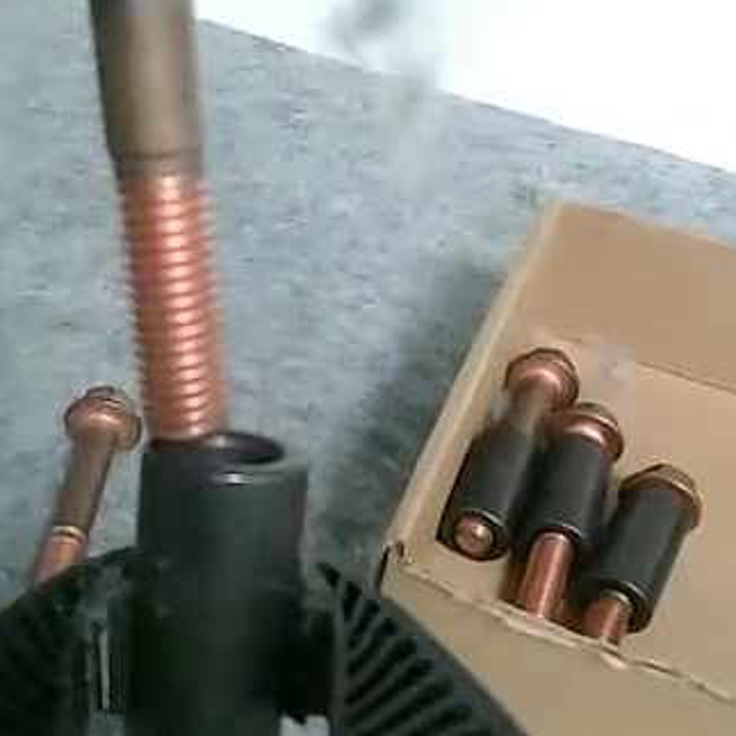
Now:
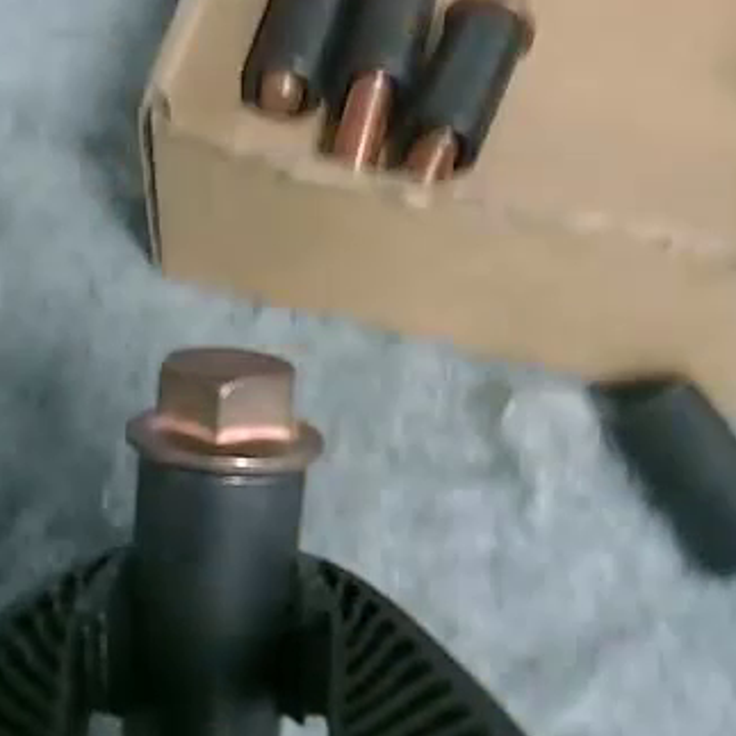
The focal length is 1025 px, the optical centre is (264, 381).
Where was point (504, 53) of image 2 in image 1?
[674, 529]
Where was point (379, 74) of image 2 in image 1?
[561, 532]
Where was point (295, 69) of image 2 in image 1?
[489, 519]
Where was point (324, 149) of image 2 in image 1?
[509, 591]
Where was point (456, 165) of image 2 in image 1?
[631, 624]
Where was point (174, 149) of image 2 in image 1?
[398, 586]
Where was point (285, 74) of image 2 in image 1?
[481, 522]
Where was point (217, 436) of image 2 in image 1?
moved
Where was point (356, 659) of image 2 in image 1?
on the gripper
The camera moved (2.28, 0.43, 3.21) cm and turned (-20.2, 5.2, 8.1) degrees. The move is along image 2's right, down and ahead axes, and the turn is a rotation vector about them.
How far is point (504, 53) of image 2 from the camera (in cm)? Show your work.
Same point in image 1: (674, 529)
Lens distortion: small
With the camera's turn undone = (674, 529) rotated by (20.2, -5.2, -8.1) degrees = (567, 113)
Shift in x = 567 - 504 = 63 px
Pixels from centre = 567 - 264 = 303 px
Depth = (focal length * move right - pixels from centre * move ahead) / shift = (1025 * 2.28 - 303 * 3.21) / 63 = (2337 - 972.63) / 63 = 1364.37 / 63 = 21.7 cm
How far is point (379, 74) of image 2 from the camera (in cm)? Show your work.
Same point in image 1: (561, 532)
Lens distortion: small
With the camera's turn undone = (561, 532) rotated by (20.2, -5.2, -8.1) degrees = (458, 131)
Shift in x = 458 - 379 = 79 px
Pixels from centre = 458 - 264 = 194 px
Depth = (focal length * move right - pixels from centre * move ahead) / shift = (1025 * 2.28 - 194 * 3.21) / 79 = (2337 - 622.74) / 79 = 1714.26 / 79 = 21.7 cm
